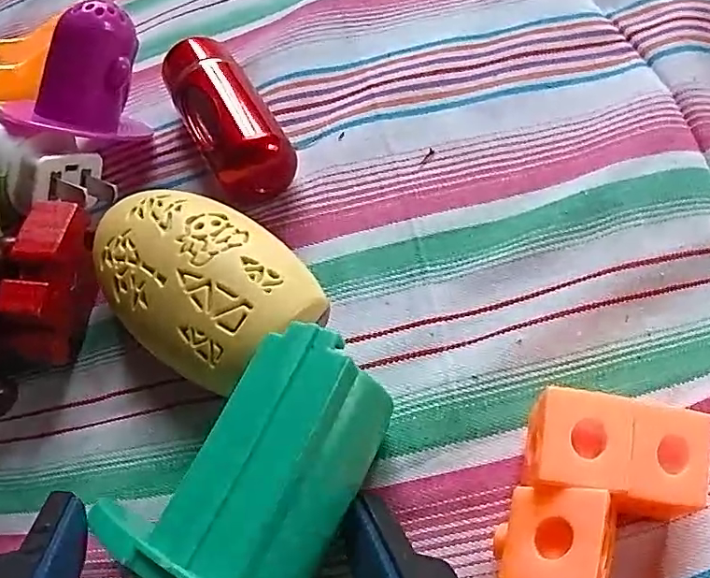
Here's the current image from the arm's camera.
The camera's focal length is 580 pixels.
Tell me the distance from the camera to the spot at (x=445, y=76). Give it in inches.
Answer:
7.3 inches
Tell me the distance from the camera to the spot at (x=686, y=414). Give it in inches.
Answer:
4.1 inches
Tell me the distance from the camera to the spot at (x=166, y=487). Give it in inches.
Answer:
5.3 inches
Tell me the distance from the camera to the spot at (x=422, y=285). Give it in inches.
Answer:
5.9 inches
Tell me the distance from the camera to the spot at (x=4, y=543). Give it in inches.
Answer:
5.2 inches
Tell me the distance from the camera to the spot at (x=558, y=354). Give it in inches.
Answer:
5.3 inches
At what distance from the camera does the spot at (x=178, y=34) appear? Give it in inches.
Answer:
8.9 inches
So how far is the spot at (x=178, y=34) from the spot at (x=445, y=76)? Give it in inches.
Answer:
4.7 inches
